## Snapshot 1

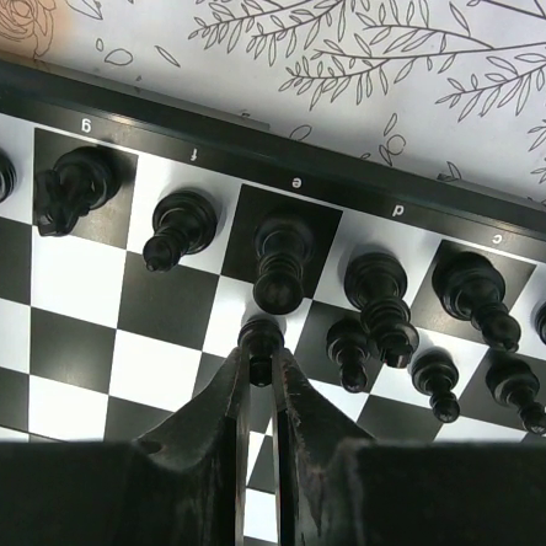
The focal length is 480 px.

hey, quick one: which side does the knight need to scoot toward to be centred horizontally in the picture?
right

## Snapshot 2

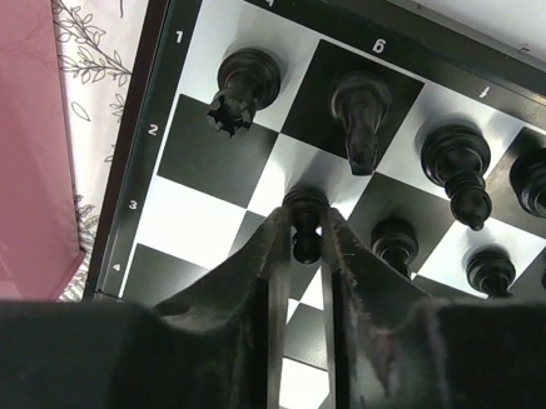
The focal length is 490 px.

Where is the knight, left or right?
right

